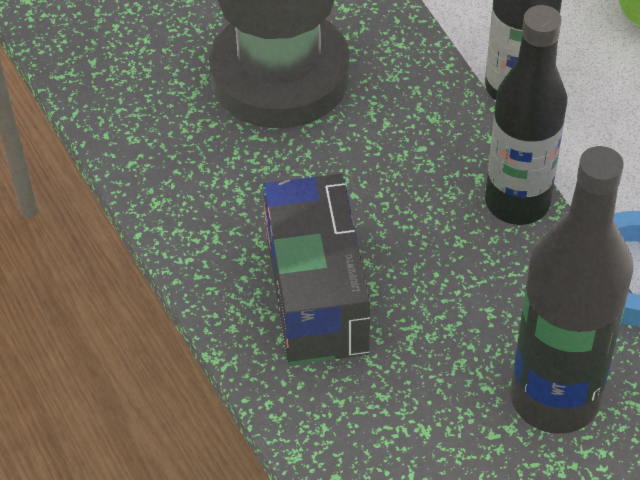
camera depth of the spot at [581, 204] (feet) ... 4
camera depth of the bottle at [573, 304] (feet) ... 4
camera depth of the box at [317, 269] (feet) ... 4
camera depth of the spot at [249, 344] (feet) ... 5
